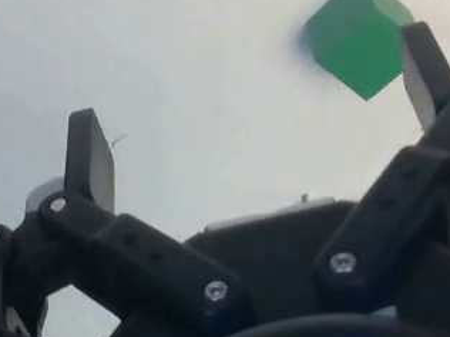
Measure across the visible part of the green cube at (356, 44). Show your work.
Actual size ≈ 6.4 cm
Edges: (329, 72), (399, 1)
Size in pixels = √((399 − 329)² + (72 − 1)²) = 100 px
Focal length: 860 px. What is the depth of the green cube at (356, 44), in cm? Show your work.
Depth = focal length × actual size ÷ size in pixels = 860 × 6.4 ÷ 100 = 55.0 cm
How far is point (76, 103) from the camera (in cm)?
63.6
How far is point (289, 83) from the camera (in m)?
0.62
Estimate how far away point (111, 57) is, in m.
0.61
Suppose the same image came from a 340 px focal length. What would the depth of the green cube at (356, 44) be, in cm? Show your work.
Depth = focal length × actual size ÷ size in pixels = 340 × 6.4 ÷ 100 = 21.8 cm
